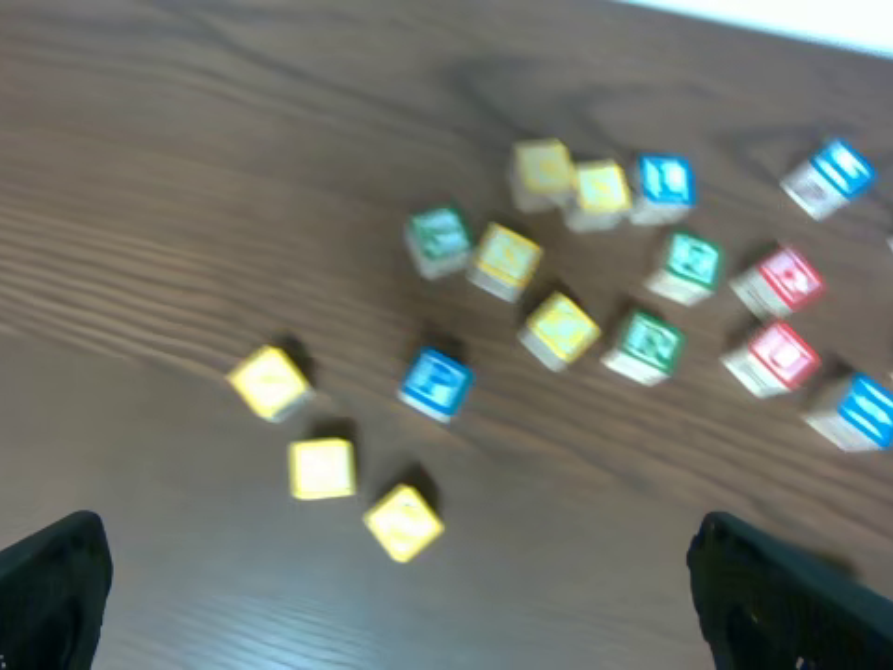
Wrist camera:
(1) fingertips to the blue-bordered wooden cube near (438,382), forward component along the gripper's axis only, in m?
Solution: 0.226 m forward.
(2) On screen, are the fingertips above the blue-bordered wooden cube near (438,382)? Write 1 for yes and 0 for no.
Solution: 0.
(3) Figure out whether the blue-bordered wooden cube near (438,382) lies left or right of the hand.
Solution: Looks like right.
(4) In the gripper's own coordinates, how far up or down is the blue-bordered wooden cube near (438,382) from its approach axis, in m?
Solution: Go 0.102 m down.
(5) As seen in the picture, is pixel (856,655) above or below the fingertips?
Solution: In the picture, pixel (856,655) is below the fingertips.
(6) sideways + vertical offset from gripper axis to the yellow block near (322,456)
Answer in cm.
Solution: The gripper should go 3.9 cm to the left and 13.3 cm down.
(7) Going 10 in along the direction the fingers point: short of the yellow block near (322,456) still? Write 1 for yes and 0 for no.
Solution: 0
